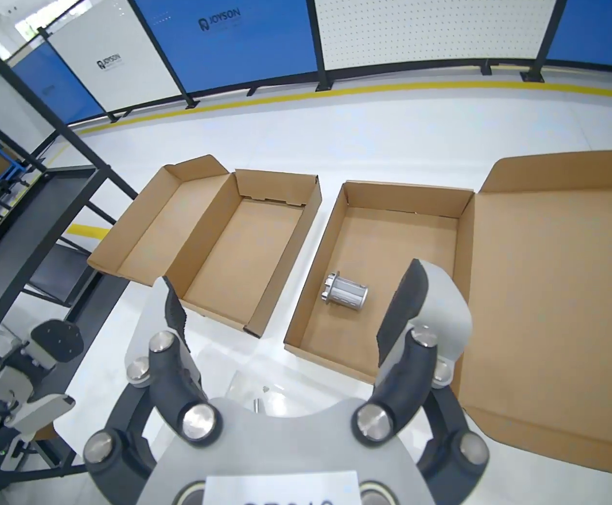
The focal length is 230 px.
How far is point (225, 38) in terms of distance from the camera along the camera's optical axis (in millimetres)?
1307

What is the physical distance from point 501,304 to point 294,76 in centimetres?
157.9

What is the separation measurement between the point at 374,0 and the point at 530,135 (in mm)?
860

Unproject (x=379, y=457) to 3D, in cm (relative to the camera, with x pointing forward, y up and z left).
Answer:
(5.4, -4.8, -1.7)

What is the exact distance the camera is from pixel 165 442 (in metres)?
0.337

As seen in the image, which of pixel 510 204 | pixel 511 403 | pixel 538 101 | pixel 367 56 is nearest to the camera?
pixel 511 403

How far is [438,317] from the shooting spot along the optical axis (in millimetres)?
81

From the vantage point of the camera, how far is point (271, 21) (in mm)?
1150

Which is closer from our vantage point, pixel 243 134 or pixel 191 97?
pixel 243 134

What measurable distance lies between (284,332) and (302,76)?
1.509 metres

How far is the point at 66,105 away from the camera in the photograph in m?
2.300

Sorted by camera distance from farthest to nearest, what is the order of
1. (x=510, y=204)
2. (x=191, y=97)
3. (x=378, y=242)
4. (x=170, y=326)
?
1. (x=191, y=97)
2. (x=378, y=242)
3. (x=510, y=204)
4. (x=170, y=326)

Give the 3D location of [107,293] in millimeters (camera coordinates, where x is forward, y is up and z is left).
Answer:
(753, -142, 671)

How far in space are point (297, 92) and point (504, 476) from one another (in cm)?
176.1

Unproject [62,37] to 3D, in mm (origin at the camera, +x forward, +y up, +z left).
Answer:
(1654, 1878, 2110)

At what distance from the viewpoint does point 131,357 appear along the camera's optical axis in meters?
0.077

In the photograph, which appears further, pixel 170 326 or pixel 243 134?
pixel 243 134

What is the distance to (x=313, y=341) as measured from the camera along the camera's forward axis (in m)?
0.365

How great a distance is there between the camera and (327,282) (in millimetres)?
358

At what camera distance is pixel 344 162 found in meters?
0.960

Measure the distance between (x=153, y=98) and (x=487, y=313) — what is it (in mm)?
2692

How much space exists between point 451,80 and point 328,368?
1.454 metres

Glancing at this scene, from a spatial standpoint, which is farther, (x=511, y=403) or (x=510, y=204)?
(x=510, y=204)
